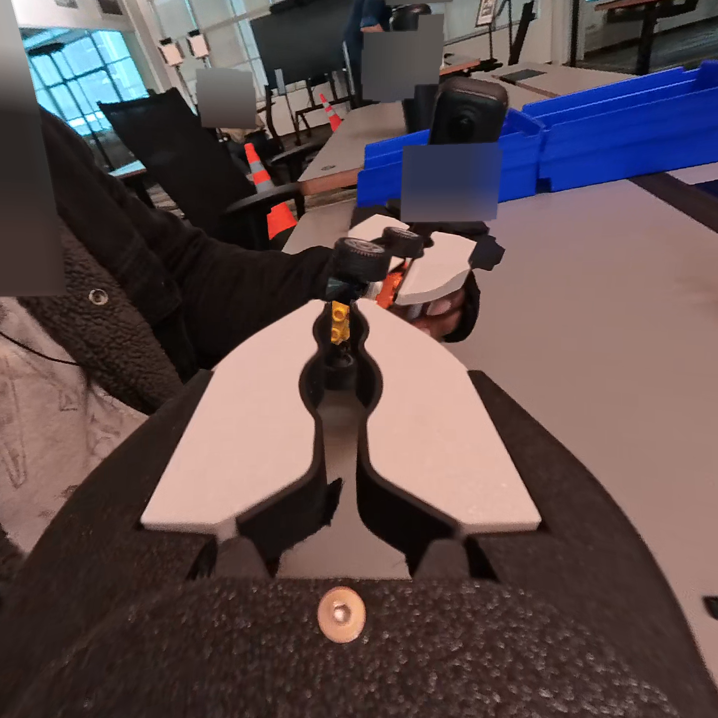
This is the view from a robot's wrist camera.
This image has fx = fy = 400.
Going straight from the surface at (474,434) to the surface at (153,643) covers 6.0 centimetres.
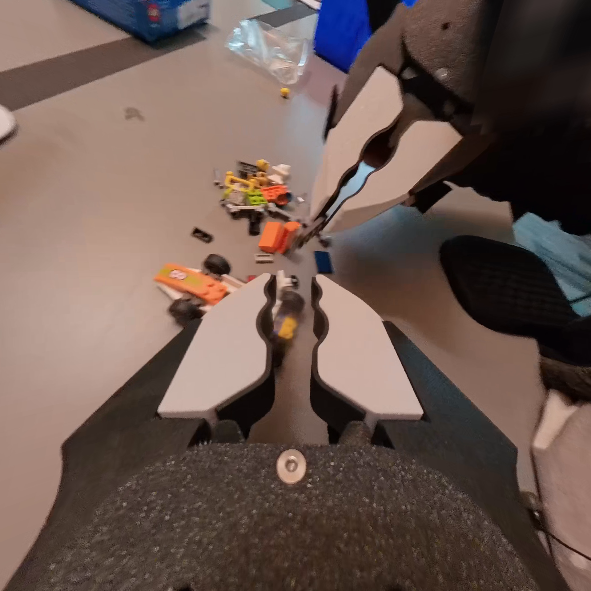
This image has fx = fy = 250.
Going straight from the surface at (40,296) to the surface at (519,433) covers 38.2 centimetres.
